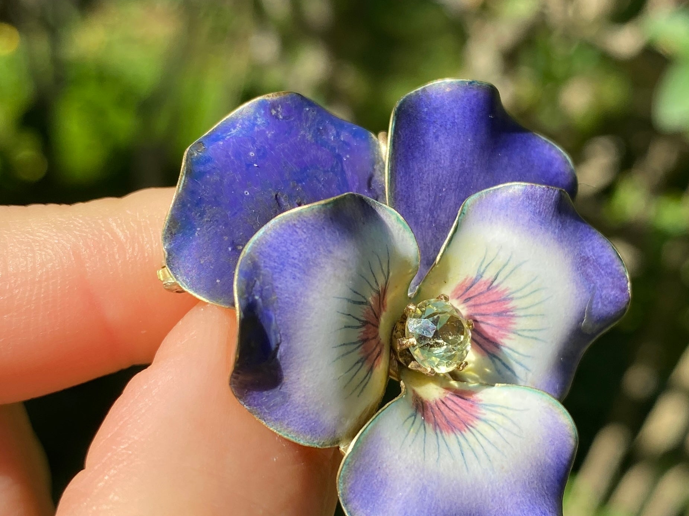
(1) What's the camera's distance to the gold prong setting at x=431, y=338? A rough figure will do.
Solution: 0.09 metres.
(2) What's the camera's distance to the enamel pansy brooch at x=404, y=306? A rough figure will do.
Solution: 0.10 metres.
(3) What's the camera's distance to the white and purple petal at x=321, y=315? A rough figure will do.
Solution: 0.09 metres.
